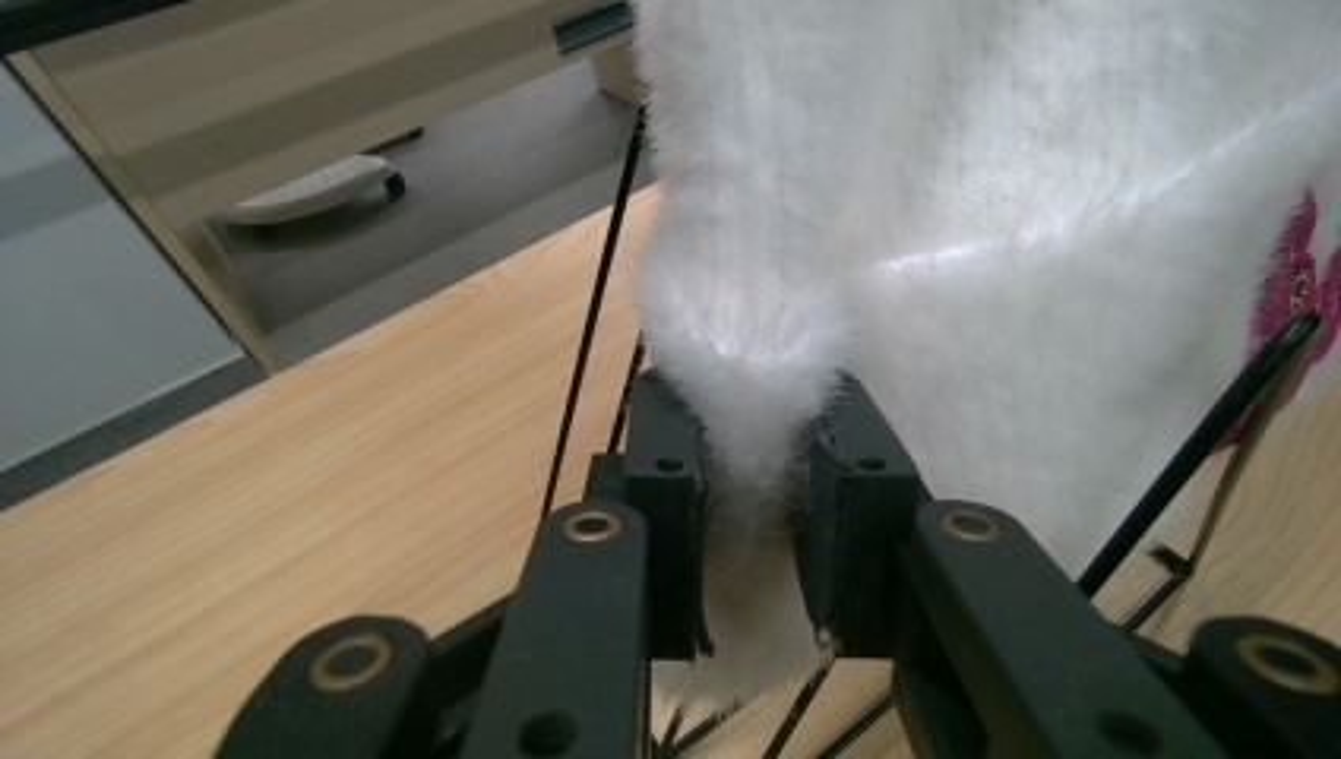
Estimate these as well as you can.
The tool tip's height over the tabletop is sixteen centimetres.
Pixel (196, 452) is zero centimetres above the tabletop.
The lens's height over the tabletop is twenty-five centimetres.
